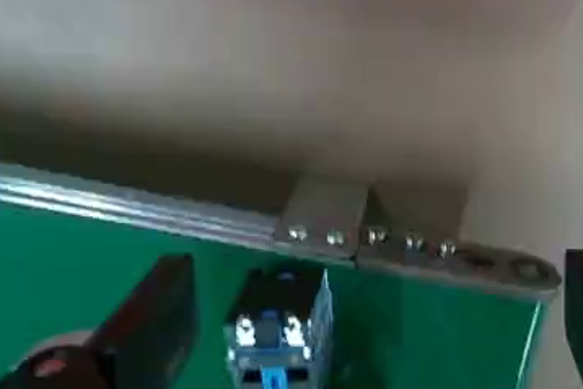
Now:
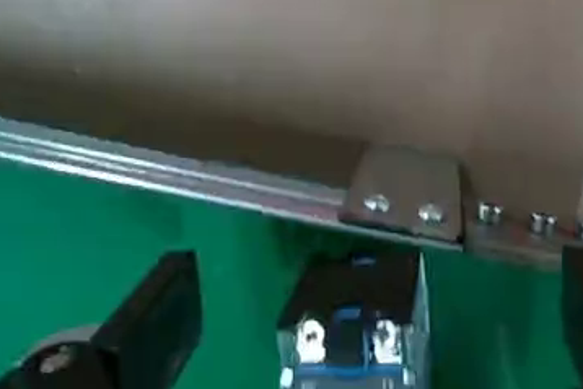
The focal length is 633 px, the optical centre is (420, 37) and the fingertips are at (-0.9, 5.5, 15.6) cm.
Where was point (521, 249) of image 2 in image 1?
[396, 265]
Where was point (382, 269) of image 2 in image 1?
[297, 281]
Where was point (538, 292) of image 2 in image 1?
[406, 295]
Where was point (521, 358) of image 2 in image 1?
[397, 341]
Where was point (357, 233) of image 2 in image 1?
[282, 255]
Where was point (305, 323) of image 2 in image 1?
[241, 319]
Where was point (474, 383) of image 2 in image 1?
[365, 356]
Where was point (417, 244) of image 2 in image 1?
[323, 262]
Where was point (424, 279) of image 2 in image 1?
[327, 286]
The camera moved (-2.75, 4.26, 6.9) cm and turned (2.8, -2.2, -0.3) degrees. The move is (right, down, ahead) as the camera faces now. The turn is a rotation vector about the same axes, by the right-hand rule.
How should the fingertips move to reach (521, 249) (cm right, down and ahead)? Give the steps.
In image 1: (396, 265)
Lens distortion: small
With the camera's turn undone = (396, 265) rotated by (-2.8, 2.2, 0.3) degrees = (419, 300)
Disparity in x = 419 - 521 = -102 px
Pixels from centre = 419 - 420 = -1 px
Depth = (focal length × move right - pixels from centre × move ahead) / disparity = (633 × (-2.75) - (-1) × 6.9) / (-102) = (-1740.75 - (-6.9)) / (-102) = -1733.85 / (-102) = 17.0 cm
Right of the camera = (x - centre x) × depth / focal length = (521 - 420) × 17.0 / 633 = 2.7 cm
Down from the camera = (y - centre y) × depth / focal length = (249 - 37) × 17.0 / 633 = 5.7 cm
From the fingertips = (right, down, depth) - fingertips = (2.7, 5.7, 17.0) - (-0.9, 5.5, 15.6) = (3.6, 0.2, 1.4) cm
Would the fingertips close on that exact spot? maybe
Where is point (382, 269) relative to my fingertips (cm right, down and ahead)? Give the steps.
In image 1: (297, 281)
Lens distortion: small
With the camera's turn undone = (297, 281) rotated by (-2.8, 2.2, 0.3) degrees = (318, 315)
Disparity in x = 318 - 382 = -64 px
Pixels from centre = 318 - 420 = -102 px
Depth = (focal length × move right - pixels from centre × move ahead) / disparity = (633 × (-2.75) - (-102) × 6.9) / (-64) = (-1740.75 - (-703.8)) / (-64) = -1036.95 / (-64) = 16.2 cm
Right of the camera = (x - centre x) × depth / focal length = (382 - 420) × 16.2 / 633 = -1.0 cm
Down from the camera = (y - centre y) × depth / focal length = (269 - 37) × 16.2 / 633 = 5.9 cm
From the fingertips = (right, down, depth) - fingertips = (-1.0, 5.9, 16.2) - (-0.9, 5.5, 15.6) = (-0.1, 0.4, 0.6) cm
Would the fingertips close on that exact spot? maybe
